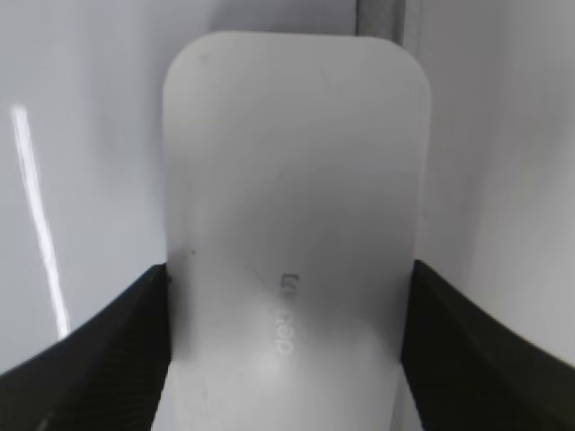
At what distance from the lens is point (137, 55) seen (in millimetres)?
148

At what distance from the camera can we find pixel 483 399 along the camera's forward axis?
0.072 meters

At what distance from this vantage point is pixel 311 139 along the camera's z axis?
4.11 inches

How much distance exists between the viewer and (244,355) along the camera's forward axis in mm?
118

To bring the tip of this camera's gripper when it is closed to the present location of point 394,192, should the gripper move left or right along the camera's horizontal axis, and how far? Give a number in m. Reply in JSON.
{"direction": "right", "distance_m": 0.027}

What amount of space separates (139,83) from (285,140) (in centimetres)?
7.3

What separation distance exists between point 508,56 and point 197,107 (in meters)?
0.103

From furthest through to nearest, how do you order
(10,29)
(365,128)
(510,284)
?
1. (510,284)
2. (10,29)
3. (365,128)

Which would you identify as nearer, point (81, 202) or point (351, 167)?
point (351, 167)

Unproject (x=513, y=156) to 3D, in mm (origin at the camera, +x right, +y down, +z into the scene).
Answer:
(77, -15, 153)

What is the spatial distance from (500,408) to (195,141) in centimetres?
8.1

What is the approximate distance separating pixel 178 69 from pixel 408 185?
0.061 m

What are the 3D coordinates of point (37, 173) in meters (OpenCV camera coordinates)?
(-0.093, -0.009, 0.163)

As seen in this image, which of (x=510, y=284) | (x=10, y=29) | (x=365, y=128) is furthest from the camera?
(x=510, y=284)

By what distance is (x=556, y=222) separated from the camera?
6.28 inches

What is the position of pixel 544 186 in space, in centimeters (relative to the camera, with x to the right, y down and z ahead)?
(8.9, -0.5, 15.6)

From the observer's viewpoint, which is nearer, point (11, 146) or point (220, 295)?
point (220, 295)

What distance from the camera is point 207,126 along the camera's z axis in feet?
0.345

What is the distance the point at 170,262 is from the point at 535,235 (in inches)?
5.08

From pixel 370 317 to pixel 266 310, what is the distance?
2.7cm

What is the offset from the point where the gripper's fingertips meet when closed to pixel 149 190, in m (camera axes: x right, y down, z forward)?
(-0.050, -0.029, 0.042)

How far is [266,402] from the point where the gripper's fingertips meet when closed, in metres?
0.031

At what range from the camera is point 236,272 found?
112mm

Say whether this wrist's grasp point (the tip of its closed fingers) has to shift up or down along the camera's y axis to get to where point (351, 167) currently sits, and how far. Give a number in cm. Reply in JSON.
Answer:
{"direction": "up", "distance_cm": 3.3}

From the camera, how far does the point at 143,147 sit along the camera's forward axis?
158 mm

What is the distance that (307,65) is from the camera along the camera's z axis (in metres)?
0.101
